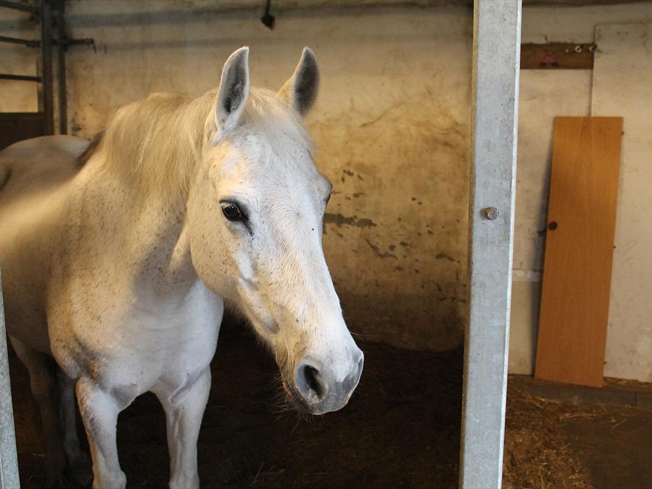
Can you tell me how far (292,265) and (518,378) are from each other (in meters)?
3.12

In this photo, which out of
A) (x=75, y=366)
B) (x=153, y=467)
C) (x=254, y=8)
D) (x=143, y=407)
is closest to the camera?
(x=75, y=366)

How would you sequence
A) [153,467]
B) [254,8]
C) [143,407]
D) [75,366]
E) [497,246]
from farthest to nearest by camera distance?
[254,8] > [143,407] > [153,467] > [75,366] > [497,246]

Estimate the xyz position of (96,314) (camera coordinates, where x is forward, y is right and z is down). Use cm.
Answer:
(204, -79, 24)

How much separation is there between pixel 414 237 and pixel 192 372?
255cm

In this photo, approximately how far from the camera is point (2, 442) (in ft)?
5.54

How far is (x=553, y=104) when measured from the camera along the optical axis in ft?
12.9

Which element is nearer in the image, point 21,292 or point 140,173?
point 140,173

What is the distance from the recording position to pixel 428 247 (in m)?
4.40

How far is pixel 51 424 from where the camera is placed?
2.98m

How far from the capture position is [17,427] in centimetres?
348

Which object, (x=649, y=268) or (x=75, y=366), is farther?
(x=649, y=268)

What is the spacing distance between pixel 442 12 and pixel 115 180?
9.48 feet

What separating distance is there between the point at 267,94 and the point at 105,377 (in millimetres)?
1139

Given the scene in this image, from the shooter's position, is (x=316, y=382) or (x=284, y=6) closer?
(x=316, y=382)

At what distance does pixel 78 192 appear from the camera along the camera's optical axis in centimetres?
216

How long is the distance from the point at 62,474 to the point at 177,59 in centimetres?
313

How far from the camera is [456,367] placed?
164 inches

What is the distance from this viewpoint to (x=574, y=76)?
3.88 m

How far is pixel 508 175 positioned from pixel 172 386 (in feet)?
4.82

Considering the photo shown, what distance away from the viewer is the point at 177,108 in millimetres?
1904

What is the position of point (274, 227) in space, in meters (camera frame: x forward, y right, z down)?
(1.49, -0.13, -0.04)

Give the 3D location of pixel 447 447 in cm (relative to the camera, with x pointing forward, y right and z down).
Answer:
(322, 66, 110)
